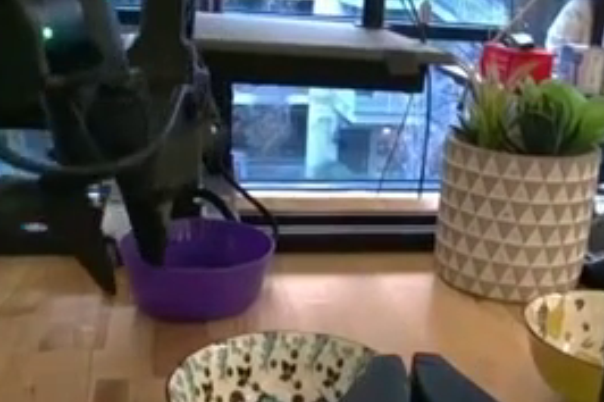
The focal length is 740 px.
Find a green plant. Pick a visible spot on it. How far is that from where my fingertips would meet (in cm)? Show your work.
Where the fingertips would meet: at (413, 384), depth ≈ 10.9 cm
Green plant: at (527, 116), depth ≈ 59.8 cm
Forward = object depth − fingertip depth = 59.8 − 10.9 = 48.9 cm
Right of the fingertips ≈ 14.1 cm
Down from the fingertips ≈ -13.4 cm
Distance = √(forward² + right² + down²) = √(48.9² + 14.1² + (-13.4)²) = 52.6 cm
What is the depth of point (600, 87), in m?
2.34
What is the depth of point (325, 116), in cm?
344.9
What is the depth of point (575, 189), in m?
0.60
